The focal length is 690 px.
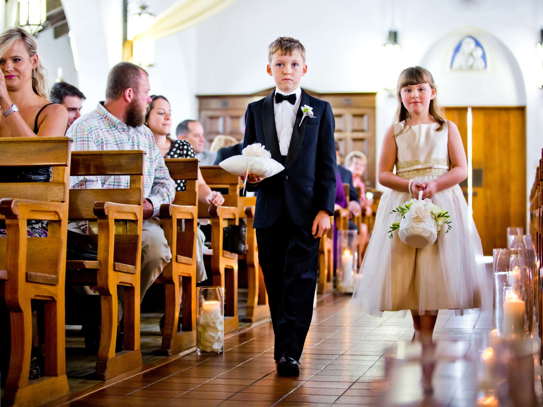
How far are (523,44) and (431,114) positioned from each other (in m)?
9.23

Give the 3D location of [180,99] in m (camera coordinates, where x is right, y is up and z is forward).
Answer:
(-1.58, 1.80, 11.86)

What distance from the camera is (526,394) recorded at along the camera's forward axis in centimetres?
250

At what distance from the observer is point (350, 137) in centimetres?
1196

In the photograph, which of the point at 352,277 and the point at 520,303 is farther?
the point at 352,277

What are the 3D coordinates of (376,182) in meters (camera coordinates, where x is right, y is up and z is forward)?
(1.82, 0.36, 11.93)

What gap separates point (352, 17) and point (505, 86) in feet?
9.62

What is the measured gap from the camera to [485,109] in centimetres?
1207

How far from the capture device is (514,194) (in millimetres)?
11985

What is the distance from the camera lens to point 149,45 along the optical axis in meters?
8.41

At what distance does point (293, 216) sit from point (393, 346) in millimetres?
1149

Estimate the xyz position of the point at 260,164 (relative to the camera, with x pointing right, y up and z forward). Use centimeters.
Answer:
(-5, 16, 285)

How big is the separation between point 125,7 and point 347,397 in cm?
745

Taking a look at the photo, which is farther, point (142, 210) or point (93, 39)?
point (93, 39)

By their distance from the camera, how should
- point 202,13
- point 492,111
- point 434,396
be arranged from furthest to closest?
point 492,111, point 202,13, point 434,396

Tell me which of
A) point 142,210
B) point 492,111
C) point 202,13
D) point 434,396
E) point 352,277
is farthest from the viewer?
point 492,111

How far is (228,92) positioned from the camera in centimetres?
1237

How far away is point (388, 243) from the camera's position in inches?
136

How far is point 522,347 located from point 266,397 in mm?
1525

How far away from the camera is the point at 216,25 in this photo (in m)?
12.5

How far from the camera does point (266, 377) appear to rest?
293 cm

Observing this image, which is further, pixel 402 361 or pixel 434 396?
pixel 402 361

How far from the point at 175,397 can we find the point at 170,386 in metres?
0.22
